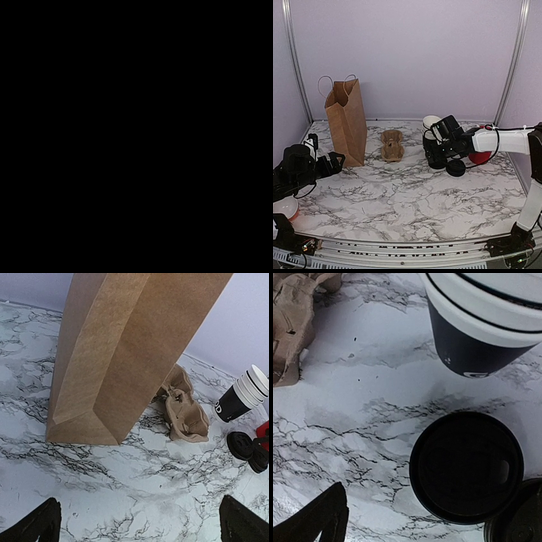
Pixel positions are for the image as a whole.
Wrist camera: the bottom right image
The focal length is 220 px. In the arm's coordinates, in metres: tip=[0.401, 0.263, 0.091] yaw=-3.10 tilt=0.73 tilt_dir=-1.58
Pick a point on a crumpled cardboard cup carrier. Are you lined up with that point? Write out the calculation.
Crumpled cardboard cup carrier: at (285, 311)
Spot straight below the gripper: (439, 481)
Error right in the image ≈ -0.145 m
Error up in the image ≈ 0.140 m
Image right, in the arm's axes = (cos(yaw), sin(yaw)) = (cos(-3.10), sin(-3.10)) = (-0.999, -0.042)
Image up, in the arm's axes = (-sin(yaw), cos(yaw)) = (0.042, -0.999)
Move = error right × image right + error up × image up = -0.145 × (-0.999, -0.042) + 0.140 × (0.042, -0.999) = (0.151, -0.134) m
New position = tip + move = (0.401, 0.263) + (0.151, -0.134) = (0.552, 0.129) m
Length of the move = √(0.151² + (-0.134)²) = 0.202 m
Lined up (within 0.02 m)? 0.202 ≥ 0.02, so no
